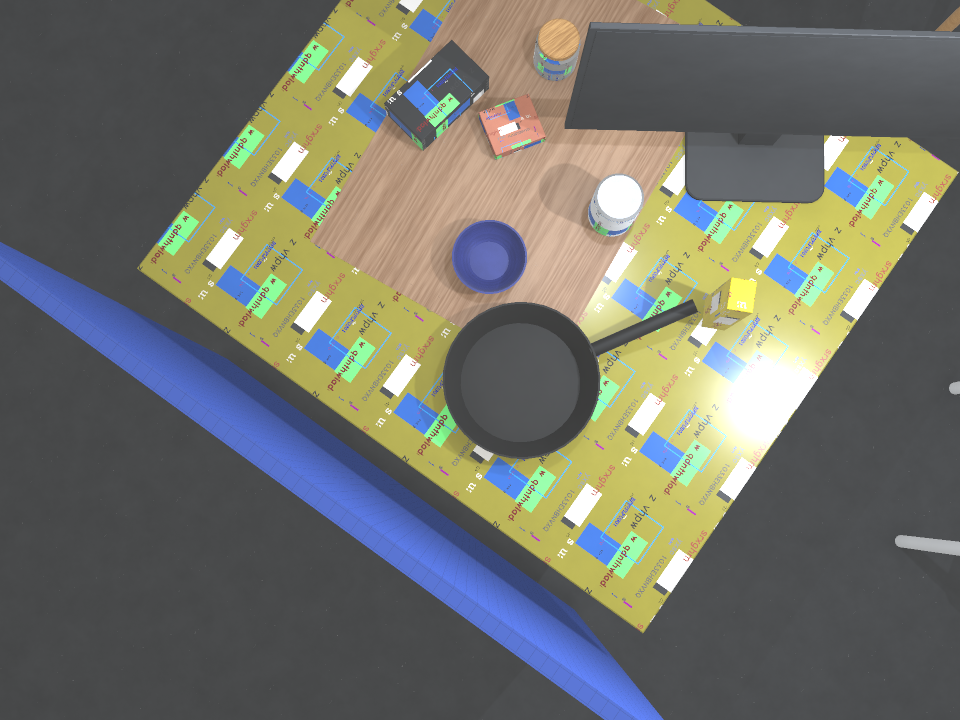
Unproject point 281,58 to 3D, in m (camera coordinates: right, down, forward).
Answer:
(-0.478, -0.725, 2.757)

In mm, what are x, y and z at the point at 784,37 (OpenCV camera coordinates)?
(362, -383, 1362)

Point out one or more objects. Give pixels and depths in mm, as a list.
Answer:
- jar (556,49): 1743 mm
- bowl (489,256): 1803 mm

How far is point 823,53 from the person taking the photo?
140.8cm

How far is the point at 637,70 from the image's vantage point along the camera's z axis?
1.481 metres

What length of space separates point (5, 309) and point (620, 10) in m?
1.640

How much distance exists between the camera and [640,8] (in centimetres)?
185.3

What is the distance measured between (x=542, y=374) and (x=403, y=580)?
1.007 meters

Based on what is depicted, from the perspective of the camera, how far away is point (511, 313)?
1.771 metres

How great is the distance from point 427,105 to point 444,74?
0.056 meters

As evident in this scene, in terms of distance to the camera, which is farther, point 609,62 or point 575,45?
point 575,45

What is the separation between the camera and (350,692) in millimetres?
2596

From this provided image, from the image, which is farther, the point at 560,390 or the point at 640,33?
the point at 560,390

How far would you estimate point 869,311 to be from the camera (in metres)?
2.698

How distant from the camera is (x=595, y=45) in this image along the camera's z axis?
1401mm

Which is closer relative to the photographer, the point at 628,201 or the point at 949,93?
the point at 949,93

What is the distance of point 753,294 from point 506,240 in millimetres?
400

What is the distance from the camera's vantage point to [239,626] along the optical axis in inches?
102.78
